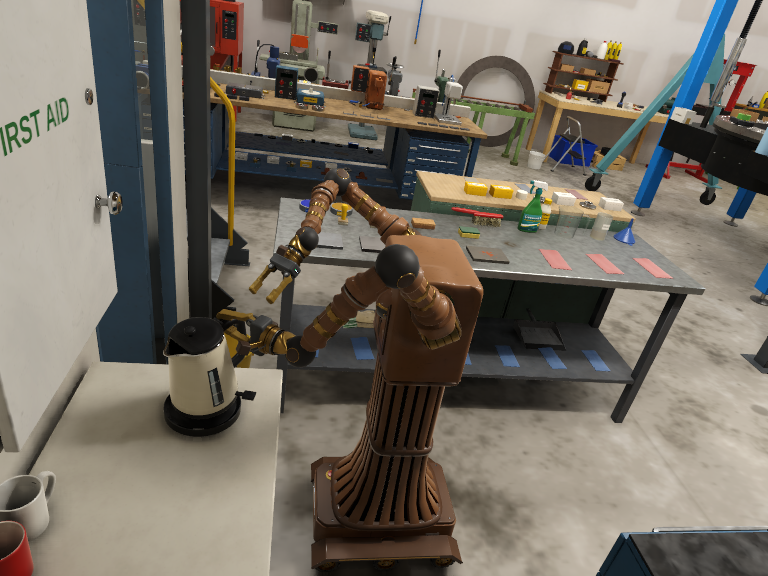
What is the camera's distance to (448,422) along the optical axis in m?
2.714

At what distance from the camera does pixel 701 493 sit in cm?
255.7

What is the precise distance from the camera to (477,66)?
7.888 metres

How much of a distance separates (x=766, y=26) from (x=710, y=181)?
3.223 meters

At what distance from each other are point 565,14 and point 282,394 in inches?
300.40

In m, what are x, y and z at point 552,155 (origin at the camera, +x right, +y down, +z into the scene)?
(2.685, -2.111, 8.354)

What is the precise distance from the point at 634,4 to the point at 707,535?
29.078ft

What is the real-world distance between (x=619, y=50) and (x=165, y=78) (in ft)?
26.006

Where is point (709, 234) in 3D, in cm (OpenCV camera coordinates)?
(383.8, -63.1, 618.1)

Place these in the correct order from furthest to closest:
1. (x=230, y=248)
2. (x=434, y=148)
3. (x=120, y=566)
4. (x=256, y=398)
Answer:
1. (x=434, y=148)
2. (x=230, y=248)
3. (x=256, y=398)
4. (x=120, y=566)

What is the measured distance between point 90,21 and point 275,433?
1619mm

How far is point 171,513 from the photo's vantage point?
1051 mm

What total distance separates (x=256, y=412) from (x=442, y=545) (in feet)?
3.405

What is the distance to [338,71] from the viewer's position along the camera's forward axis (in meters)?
7.770

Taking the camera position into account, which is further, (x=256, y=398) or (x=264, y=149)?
(x=264, y=149)

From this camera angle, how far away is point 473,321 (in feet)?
4.834

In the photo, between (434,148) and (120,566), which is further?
(434,148)

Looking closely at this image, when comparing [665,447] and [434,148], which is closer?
[665,447]

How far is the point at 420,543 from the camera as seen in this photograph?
1.936m

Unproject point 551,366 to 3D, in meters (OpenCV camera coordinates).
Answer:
(0.883, 0.414, 2.764)

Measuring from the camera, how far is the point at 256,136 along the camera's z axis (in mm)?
5705

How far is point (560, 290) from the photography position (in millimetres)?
3145

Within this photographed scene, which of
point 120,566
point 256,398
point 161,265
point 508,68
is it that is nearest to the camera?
point 120,566
